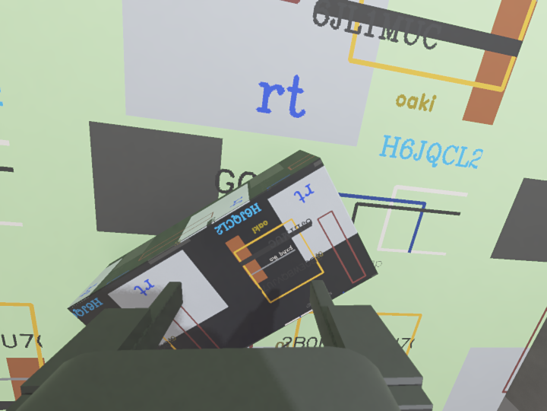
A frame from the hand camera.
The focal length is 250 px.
Prompt: How far does the box located at [241, 260] lie from the point of view of this shot?
a. 0.613 m b. 0.164 m c. 0.317 m d. 1.187 m
Response: b. 0.164 m

Prompt: Check whether the distance from the camera to pixel [512, 198] exceeds 0.5 m.
a. Yes b. No
Response: b. No

Prompt: How far is pixel [403, 17] from where the picture was taken?
a. 0.184 m b. 0.090 m c. 0.374 m d. 0.761 m
Response: a. 0.184 m

Prompt: Determine whether pixel [529, 12] or pixel [211, 265] is closer to the camera.
a. pixel [529, 12] b. pixel [211, 265]
Response: b. pixel [211, 265]

